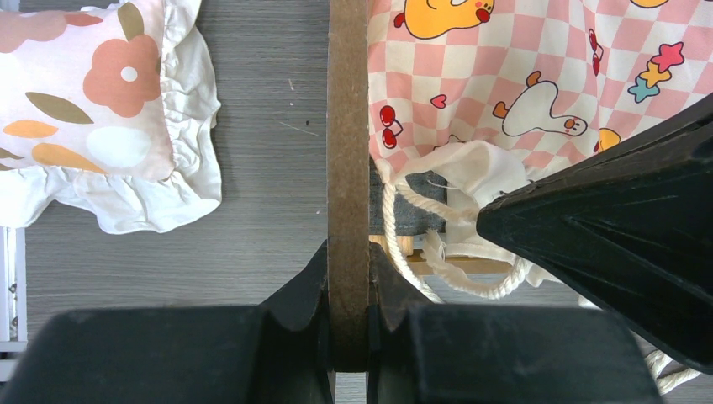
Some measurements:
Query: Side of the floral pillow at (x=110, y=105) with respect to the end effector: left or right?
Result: left
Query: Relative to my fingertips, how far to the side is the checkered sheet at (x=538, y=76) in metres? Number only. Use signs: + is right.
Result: +0.098
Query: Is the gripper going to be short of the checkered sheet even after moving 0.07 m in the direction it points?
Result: yep
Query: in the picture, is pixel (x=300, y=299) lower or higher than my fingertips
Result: lower
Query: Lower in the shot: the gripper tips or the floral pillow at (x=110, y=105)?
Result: the gripper tips
